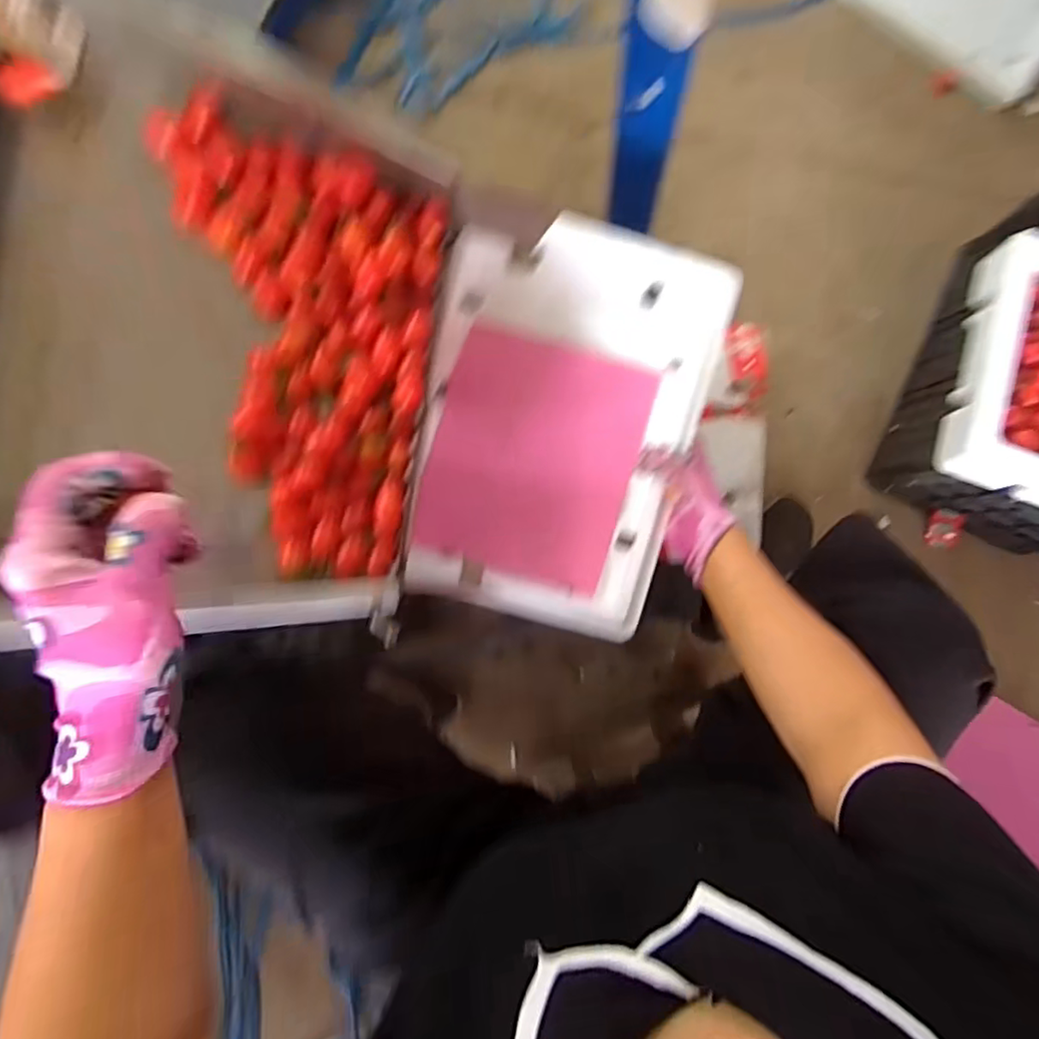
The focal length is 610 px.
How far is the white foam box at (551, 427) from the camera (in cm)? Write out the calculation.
Edge pixels: (608, 226), (506, 612)
Physical size: about 37.4 cm
Size in the image = sqrt((608 - 506)^2 + (612 - 226)^2) = 399 px
Depth = focal length * physical size / size in the image = 610 * 37.4 / 399 = 57.2 cm
